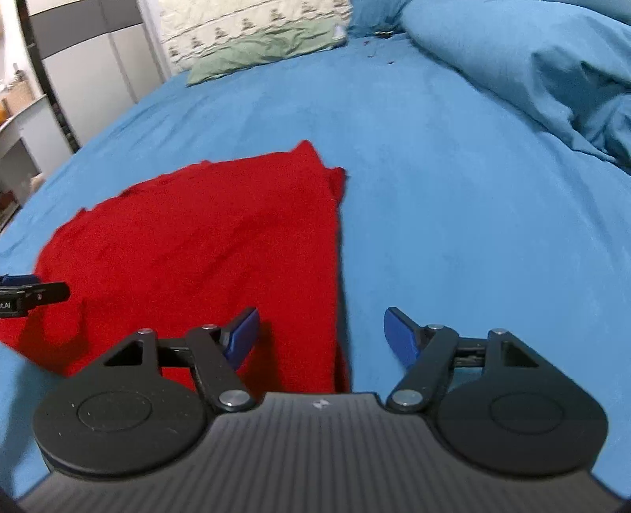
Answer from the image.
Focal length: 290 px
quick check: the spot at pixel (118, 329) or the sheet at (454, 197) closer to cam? the spot at pixel (118, 329)
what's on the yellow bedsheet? the bedsheet is blue, not yellow; a red cloth is on it
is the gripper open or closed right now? it's open
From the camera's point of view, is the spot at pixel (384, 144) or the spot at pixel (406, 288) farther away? the spot at pixel (384, 144)
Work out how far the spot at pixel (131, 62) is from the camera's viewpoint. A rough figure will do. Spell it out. one hundred seventeen centimetres
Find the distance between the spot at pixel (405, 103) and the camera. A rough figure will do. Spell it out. thirty-nine centimetres
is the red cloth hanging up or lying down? lying down on the bed
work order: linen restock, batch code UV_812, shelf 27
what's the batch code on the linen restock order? UV_812
